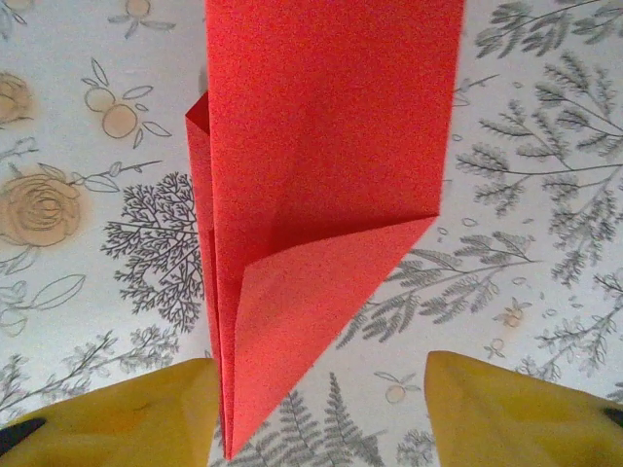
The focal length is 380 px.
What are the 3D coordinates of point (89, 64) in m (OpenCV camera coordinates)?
(-0.082, -0.061, 0.136)

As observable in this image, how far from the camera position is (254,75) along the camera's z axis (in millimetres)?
119

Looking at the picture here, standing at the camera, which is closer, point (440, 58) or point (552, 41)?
point (440, 58)

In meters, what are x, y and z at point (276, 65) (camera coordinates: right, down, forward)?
(-0.012, -0.054, 0.121)

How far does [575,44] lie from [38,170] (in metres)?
0.23

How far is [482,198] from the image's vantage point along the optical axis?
0.17m

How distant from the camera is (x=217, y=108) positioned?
115mm

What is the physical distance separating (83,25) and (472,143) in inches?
6.24

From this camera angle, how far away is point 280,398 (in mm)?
153

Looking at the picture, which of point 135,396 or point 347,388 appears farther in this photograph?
point 347,388

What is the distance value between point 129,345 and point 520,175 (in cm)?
17.9

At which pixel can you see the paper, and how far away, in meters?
(321, 195), 0.138 meters

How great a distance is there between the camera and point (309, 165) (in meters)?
0.13

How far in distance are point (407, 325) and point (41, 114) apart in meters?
0.16

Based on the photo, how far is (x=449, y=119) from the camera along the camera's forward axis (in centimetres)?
15.3

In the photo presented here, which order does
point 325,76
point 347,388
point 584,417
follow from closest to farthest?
point 584,417, point 325,76, point 347,388

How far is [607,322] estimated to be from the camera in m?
0.18

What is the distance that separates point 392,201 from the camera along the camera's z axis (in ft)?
0.49
